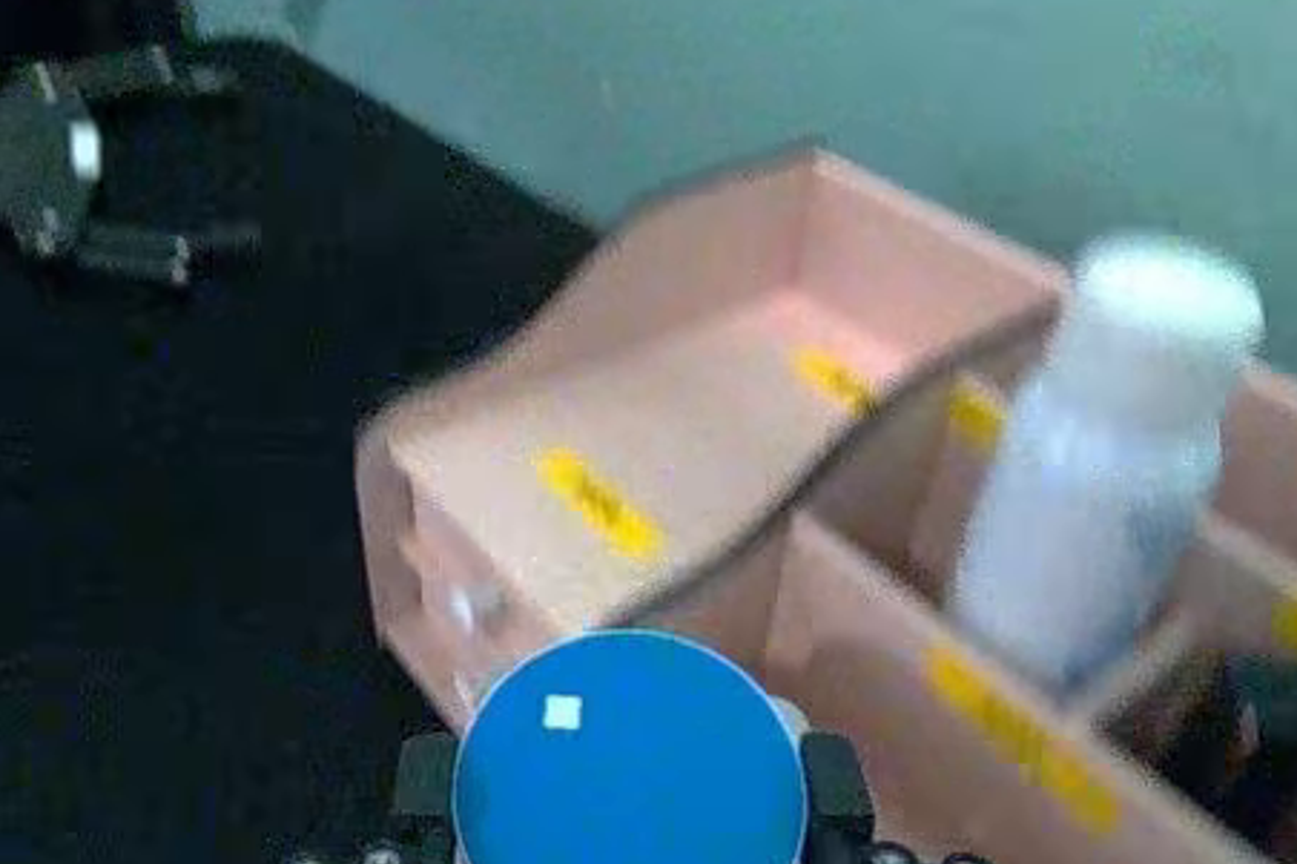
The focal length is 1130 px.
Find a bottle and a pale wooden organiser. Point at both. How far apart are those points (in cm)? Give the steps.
Bottle: pixel (1103, 477), depth ~ 22.7 cm
Pale wooden organiser: pixel (655, 383), depth ~ 37.6 cm
Difference across the image ~ 8.3 cm
Depth difference = 37.6 - 22.7 = 14.9 cm
Straight-line distance = sqrt(difference across the image**2 + depth difference**2) = sqrt(8.3**2 + 14.9**2) = 17.1 cm
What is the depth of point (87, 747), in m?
0.353
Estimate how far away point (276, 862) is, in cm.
32.4
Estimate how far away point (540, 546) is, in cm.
31.1
